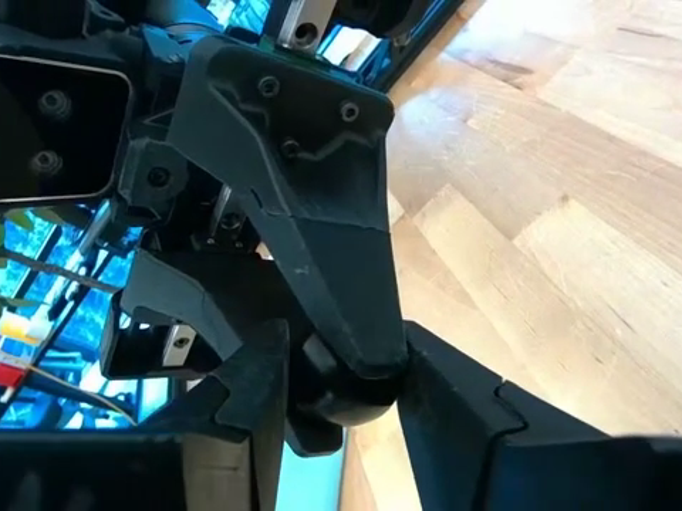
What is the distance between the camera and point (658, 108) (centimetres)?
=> approximately 31.5 centimetres
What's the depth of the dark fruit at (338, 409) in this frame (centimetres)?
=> approximately 9.8 centimetres
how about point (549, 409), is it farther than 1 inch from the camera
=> yes
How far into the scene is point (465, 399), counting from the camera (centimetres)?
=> approximately 6.9 centimetres
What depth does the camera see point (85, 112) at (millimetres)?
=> approximately 128 millimetres
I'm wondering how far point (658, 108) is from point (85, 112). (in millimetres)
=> approximately 340 millimetres
